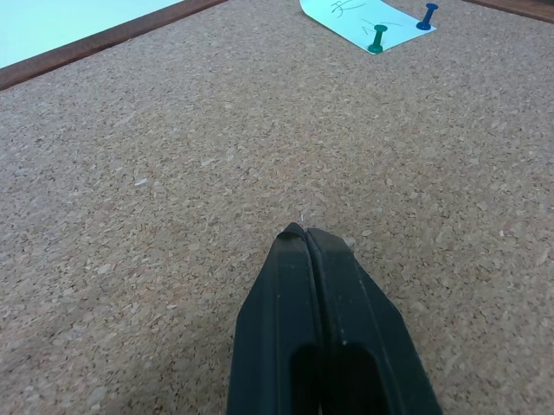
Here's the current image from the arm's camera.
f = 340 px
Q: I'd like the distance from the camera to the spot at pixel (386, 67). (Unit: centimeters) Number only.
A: 16.7
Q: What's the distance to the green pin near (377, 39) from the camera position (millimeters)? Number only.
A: 175
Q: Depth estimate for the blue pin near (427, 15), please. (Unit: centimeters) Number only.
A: 18.8
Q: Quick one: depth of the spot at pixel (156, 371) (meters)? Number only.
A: 0.084
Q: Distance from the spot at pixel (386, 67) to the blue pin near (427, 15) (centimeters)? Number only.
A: 5.4
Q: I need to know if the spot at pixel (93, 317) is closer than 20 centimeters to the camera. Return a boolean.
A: True
